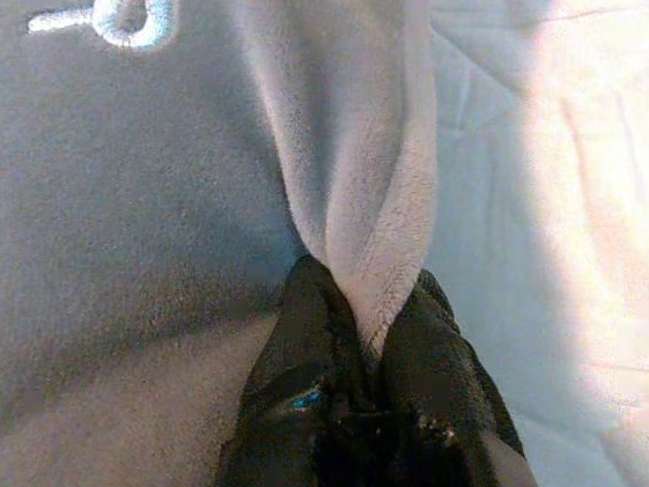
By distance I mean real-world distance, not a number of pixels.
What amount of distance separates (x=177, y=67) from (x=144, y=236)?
0.120ft

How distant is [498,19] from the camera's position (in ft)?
0.664

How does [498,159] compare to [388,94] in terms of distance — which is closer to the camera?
[388,94]

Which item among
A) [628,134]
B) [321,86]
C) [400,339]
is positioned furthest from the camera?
[628,134]

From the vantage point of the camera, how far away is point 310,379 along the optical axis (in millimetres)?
63

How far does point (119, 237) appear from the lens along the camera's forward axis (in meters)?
0.089

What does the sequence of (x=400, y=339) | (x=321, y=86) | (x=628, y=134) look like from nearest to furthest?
1. (x=400, y=339)
2. (x=321, y=86)
3. (x=628, y=134)

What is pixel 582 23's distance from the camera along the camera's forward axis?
0.184m

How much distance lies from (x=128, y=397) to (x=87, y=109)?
0.188ft

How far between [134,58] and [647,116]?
6.40 inches

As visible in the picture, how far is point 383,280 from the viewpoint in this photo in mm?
76

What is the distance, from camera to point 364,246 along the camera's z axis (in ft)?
0.264

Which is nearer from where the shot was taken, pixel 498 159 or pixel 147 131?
pixel 147 131

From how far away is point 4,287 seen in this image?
8.1 centimetres

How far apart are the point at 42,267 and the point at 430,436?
2.85 inches

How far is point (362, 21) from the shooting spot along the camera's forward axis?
9.9 cm

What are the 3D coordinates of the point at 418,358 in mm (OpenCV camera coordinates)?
(13, 16, 67)

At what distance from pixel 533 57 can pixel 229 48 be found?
141mm

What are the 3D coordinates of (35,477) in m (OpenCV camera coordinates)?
(-0.045, 0.037, 0.072)

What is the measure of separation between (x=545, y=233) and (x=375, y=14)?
0.310 feet

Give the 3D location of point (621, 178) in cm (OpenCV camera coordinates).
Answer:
(9.8, -2.1, 15.3)

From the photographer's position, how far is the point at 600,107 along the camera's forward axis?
0.167 meters
